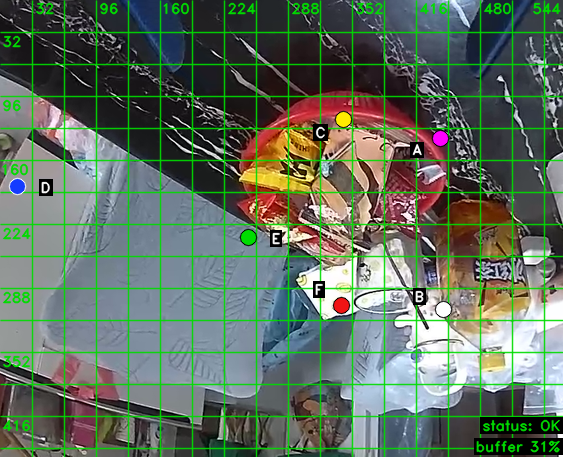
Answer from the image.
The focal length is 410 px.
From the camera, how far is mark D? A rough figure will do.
About 1452 millimetres.
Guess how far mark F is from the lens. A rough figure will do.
About 608 millimetres.
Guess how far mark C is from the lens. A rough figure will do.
About 291 millimetres.
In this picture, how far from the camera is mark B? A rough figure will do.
About 425 millimetres.
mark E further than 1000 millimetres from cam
No.
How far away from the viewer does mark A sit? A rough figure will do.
About 365 millimetres.
